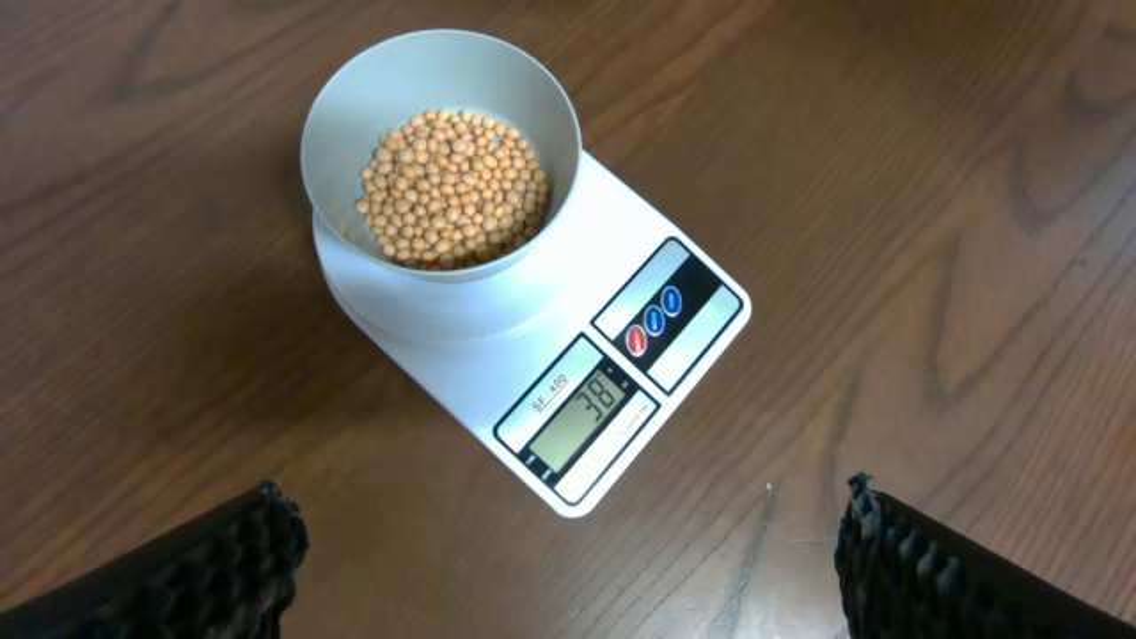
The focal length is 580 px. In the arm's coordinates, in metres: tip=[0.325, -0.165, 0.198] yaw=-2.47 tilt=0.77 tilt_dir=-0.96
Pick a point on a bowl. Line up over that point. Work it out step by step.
Bowl: pixel (435, 70)
Where the gripper would land: (542, 509)
Error right in the picture ≈ -0.059 m
Error up in the picture ≈ 0.204 m
Picture right, in the arm's axes = (cos(yaw), sin(yaw)) = (cos(-2.47), sin(-2.47)) = (-0.783, -0.622)
Picture up, in the arm's axes = (-sin(yaw), cos(yaw)) = (0.622, -0.783)
Move = error right × picture right + error up × picture up = -0.059 × (-0.783, -0.622) + 0.204 × (0.622, -0.783) = (0.173, -0.123) m
New position = tip + move = (0.325, -0.165) + (0.173, -0.123) = (0.498, -0.288) m
Distance to move = √(0.173² + (-0.123)²) = 0.212 m
Lined up to begin with (within 0.02 m)? 0.212 ≥ 0.02, so no
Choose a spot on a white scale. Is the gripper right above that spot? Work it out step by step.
White scale: pixel (561, 348)
Where the gripper would land: (542, 509)
Error right in the picture ≈ 0.007 m
Error up in the picture ≈ 0.078 m
Picture right, in the arm's axes = (cos(yaw), sin(yaw)) = (cos(-2.47), sin(-2.47)) = (-0.783, -0.622)
Picture up, in the arm's axes = (-sin(yaw), cos(yaw)) = (0.622, -0.783)
Move = error right × picture right + error up × picture up = 0.007 × (-0.783, -0.622) + 0.078 × (0.622, -0.783) = (0.043, -0.065) m
New position = tip + move = (0.325, -0.165) + (0.043, -0.065) = (0.368, -0.230) m
Distance to move = √(0.043² + (-0.065)²) = 0.078 m
Lined up (within 0.02 m)? 0.078 ≥ 0.02, so no
